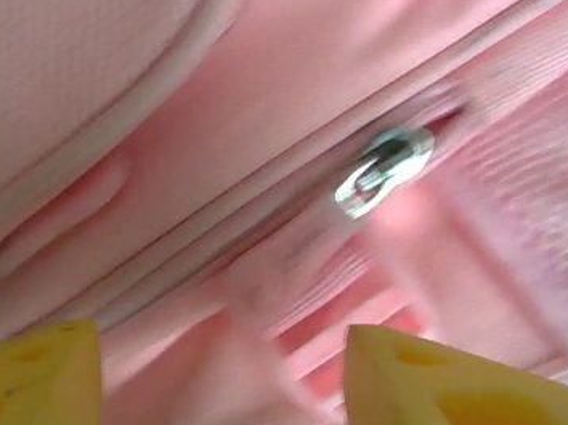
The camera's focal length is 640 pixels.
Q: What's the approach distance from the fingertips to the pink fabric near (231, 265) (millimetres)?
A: 29 millimetres
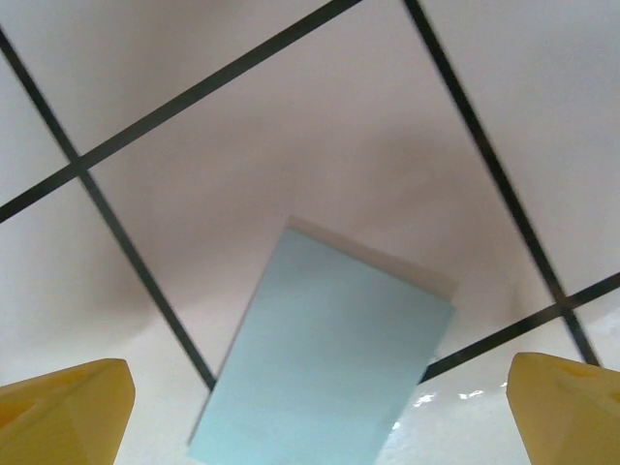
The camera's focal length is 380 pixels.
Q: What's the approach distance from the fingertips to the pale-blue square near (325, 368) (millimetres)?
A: 15 millimetres
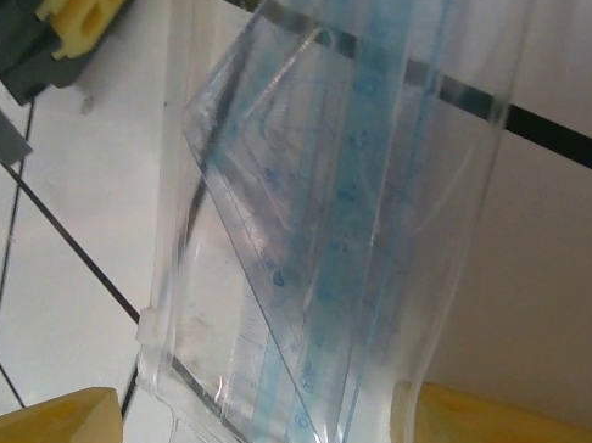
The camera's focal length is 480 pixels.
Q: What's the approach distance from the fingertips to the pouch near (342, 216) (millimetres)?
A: 26 millimetres
